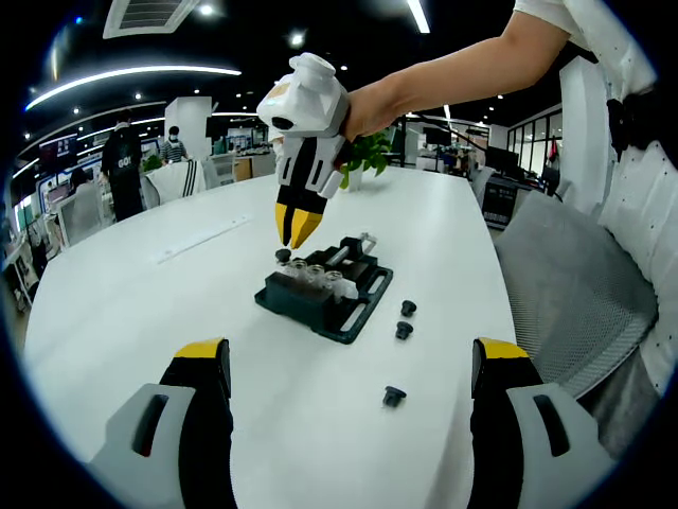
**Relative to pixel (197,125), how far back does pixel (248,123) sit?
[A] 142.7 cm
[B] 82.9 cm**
[A] 142.7 cm

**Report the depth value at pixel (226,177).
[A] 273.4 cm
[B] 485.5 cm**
[A] 273.4 cm

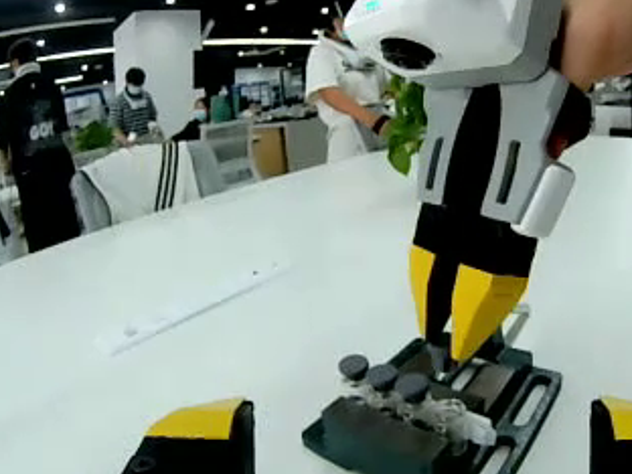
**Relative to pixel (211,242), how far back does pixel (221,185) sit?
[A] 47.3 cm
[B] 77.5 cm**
[A] 47.3 cm

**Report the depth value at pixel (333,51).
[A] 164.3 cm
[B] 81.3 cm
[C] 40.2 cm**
[A] 164.3 cm

